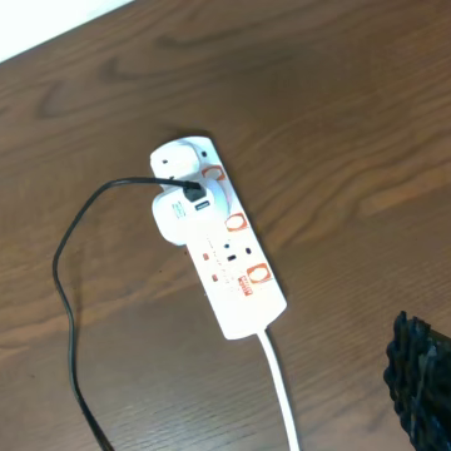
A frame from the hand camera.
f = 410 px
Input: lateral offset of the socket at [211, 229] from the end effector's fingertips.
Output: right by 1.4 in
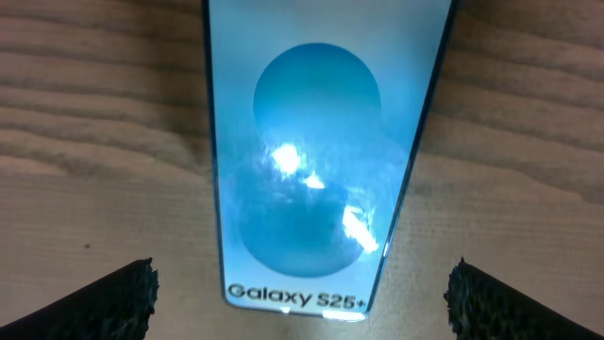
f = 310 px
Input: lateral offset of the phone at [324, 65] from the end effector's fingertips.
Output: right by 0.3 in
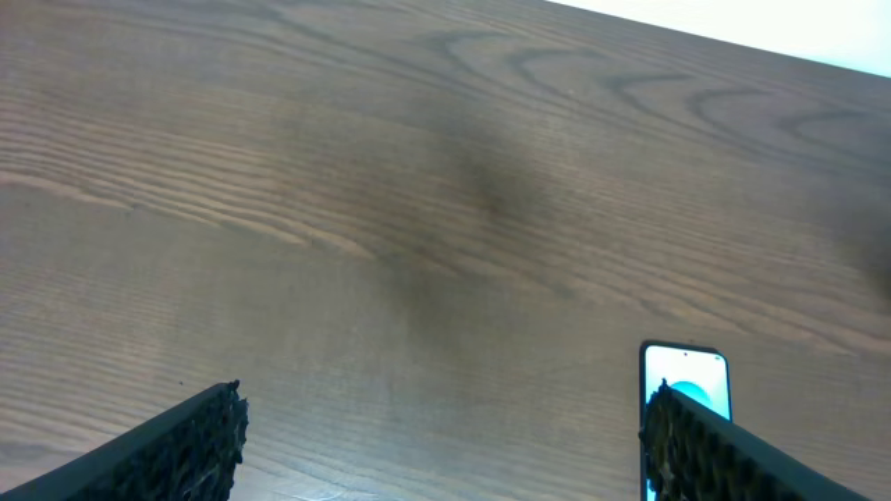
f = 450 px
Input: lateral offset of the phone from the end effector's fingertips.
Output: right by 8.1 in
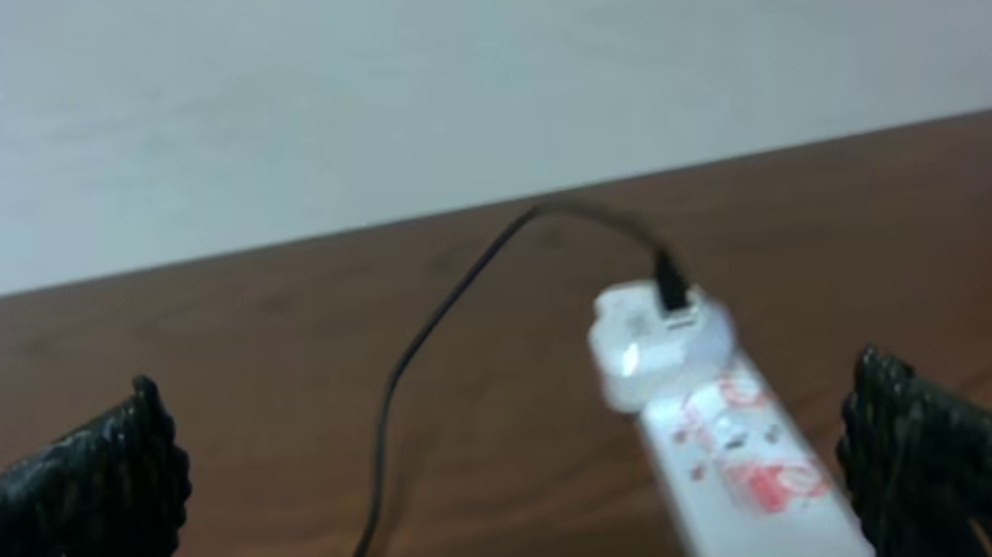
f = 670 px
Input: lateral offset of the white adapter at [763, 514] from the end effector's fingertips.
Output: right by 4.4 in
